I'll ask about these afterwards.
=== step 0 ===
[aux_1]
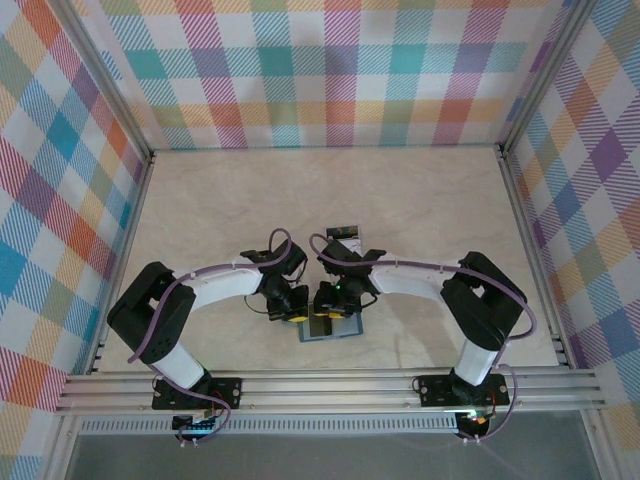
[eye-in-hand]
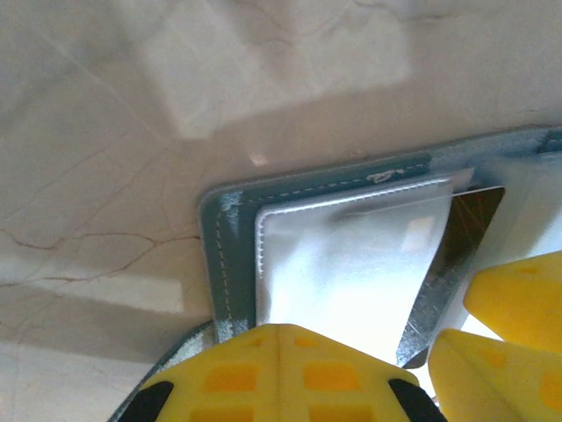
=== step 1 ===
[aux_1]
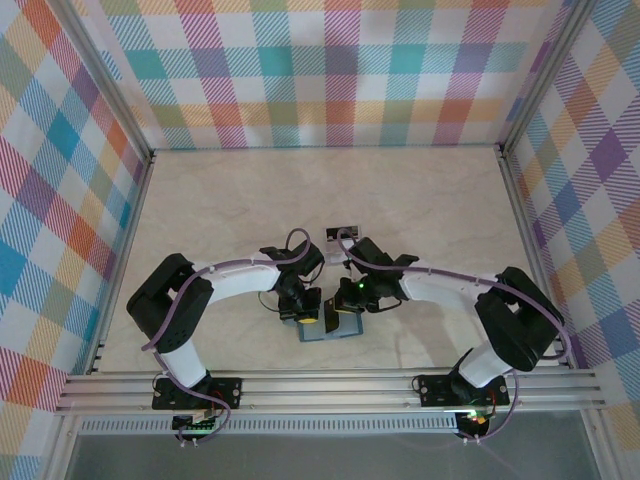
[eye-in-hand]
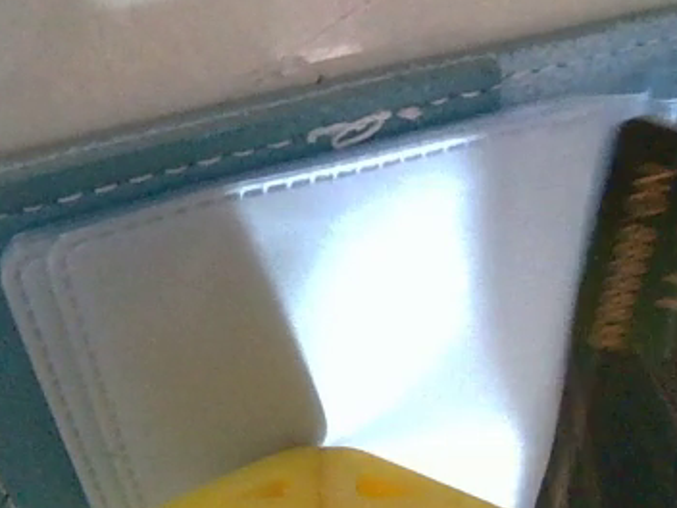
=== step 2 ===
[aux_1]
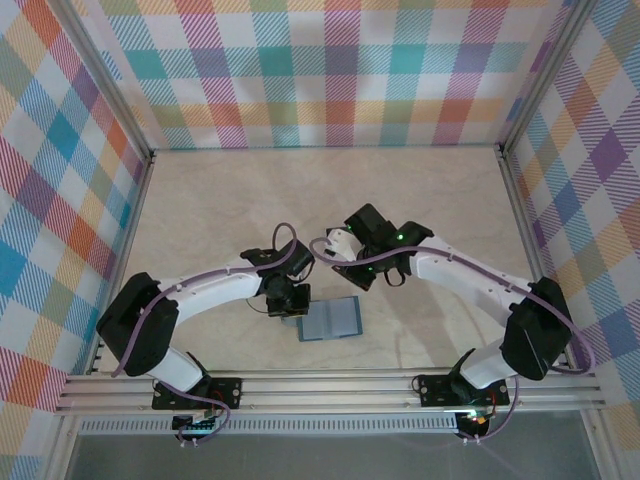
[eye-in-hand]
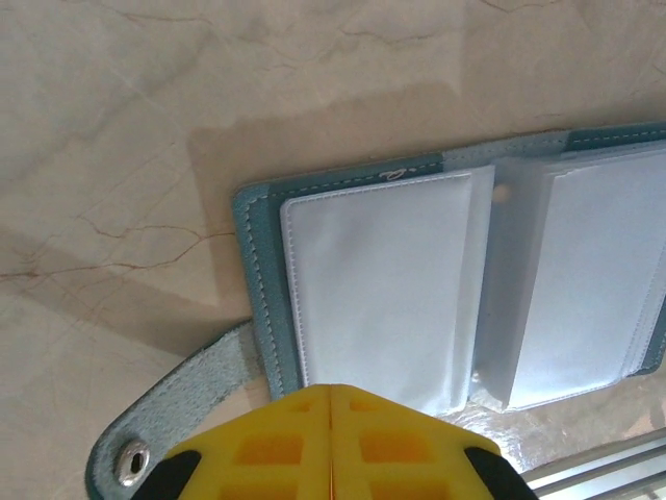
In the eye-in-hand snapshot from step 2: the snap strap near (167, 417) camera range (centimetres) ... 10.4
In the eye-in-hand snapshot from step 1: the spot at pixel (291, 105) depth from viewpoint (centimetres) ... 6.3
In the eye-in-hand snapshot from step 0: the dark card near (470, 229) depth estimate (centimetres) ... 9.7
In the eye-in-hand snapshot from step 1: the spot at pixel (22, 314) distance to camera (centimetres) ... 6.3
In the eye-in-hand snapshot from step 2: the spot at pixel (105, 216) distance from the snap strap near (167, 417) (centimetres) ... 5.3
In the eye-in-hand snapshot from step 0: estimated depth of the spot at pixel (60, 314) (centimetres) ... 7.4
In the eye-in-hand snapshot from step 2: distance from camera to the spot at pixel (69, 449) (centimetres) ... 12.2
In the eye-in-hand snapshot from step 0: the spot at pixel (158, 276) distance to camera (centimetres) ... 7.8
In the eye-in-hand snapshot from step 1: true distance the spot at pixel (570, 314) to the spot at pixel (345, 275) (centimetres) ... 3.0
